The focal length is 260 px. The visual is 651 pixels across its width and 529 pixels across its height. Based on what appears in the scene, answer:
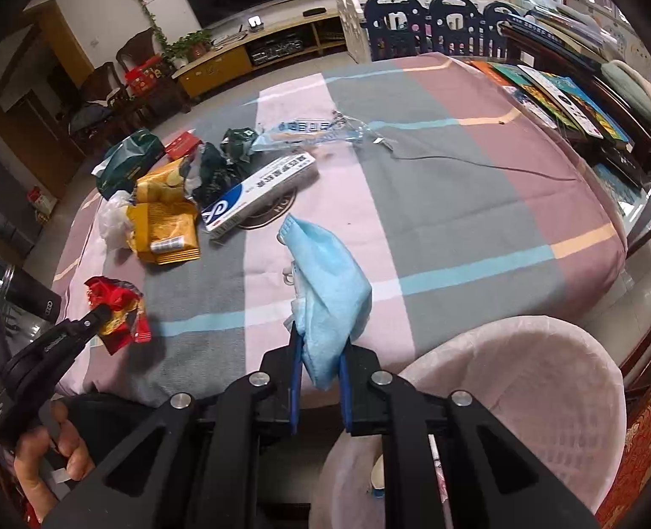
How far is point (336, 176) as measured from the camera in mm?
265

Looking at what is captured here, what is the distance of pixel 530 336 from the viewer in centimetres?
14.4

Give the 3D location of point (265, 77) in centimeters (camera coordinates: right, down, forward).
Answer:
(-48.1, -151.8, 169.1)

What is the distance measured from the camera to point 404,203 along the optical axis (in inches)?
9.02

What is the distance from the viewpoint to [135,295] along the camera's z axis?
197mm

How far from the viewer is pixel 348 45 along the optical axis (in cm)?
148.5

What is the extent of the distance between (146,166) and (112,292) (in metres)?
0.314

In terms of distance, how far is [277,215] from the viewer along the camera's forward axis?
25.6 centimetres

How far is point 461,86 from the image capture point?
0.313 meters

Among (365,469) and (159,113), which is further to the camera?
(159,113)

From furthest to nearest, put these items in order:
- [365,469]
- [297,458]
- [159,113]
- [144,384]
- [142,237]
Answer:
[159,113], [297,458], [142,237], [144,384], [365,469]

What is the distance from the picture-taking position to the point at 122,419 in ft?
0.534

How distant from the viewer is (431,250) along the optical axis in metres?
0.201

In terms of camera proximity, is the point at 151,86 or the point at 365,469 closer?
the point at 365,469

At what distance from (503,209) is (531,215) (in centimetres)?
3.4

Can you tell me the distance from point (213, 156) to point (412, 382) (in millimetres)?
271

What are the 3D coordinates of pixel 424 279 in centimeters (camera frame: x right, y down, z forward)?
(7.6, 1.1, 19.2)

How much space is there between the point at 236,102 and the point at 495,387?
61.1cm

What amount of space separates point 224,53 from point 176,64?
19.13 inches

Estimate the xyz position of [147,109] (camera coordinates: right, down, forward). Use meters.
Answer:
(-1.839, -1.606, 1.872)

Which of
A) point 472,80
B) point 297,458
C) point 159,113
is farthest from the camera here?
point 159,113

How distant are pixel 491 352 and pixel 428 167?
18.7cm

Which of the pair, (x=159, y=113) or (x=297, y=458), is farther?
(x=159, y=113)
